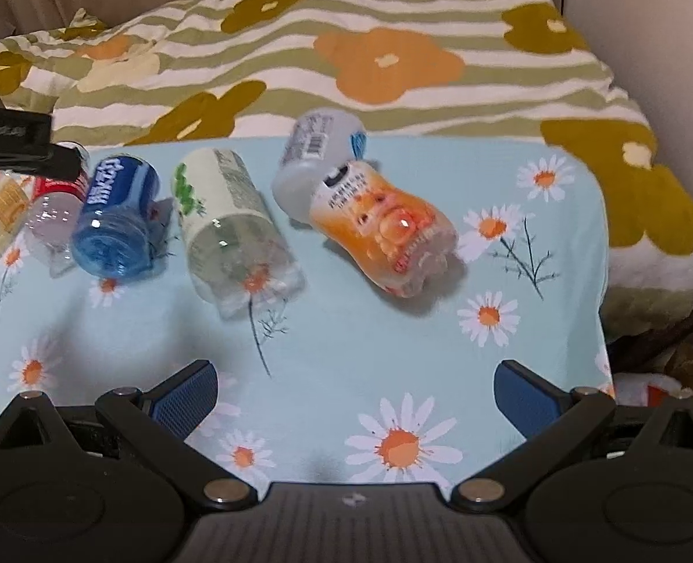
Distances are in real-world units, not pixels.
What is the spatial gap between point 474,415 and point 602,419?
167 mm

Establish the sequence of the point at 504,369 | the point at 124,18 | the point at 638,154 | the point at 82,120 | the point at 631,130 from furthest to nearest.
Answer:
the point at 124,18
the point at 82,120
the point at 631,130
the point at 638,154
the point at 504,369

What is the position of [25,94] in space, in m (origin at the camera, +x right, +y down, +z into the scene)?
(-0.867, -0.491, 0.843)

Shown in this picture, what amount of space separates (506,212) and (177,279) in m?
0.252

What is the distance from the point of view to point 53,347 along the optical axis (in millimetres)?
287

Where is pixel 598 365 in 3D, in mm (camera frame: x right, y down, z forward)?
(126, 43, 189)

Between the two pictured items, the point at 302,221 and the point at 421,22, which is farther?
the point at 421,22

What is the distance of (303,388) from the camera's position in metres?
0.254

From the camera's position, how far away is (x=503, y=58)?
72.0cm

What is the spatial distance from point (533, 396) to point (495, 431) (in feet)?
0.436

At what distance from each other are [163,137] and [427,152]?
582 mm

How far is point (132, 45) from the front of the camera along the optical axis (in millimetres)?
963

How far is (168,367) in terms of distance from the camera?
269 mm

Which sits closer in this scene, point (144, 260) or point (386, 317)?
point (386, 317)

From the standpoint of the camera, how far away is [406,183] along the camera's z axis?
1.100 ft

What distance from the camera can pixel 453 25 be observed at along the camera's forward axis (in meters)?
0.819

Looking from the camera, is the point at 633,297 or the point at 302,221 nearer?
the point at 302,221

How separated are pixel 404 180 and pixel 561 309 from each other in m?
0.159

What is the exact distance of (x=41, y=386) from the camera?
26.9 cm

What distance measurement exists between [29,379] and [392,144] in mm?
367

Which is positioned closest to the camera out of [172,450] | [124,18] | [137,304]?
[172,450]

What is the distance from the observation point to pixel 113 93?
0.840 m

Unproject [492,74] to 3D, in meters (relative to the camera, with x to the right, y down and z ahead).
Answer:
(0.265, -0.376, 0.693)
